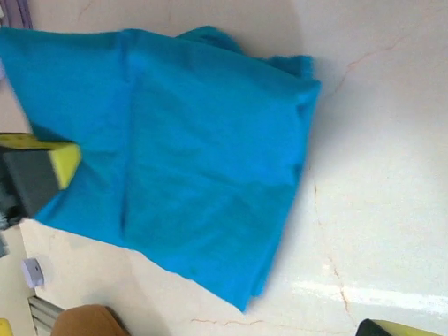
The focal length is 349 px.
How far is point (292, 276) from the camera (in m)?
0.256
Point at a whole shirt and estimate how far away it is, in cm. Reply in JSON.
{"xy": [182, 167], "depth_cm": 25.2}
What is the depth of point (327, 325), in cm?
24.4
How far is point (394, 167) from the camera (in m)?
0.192
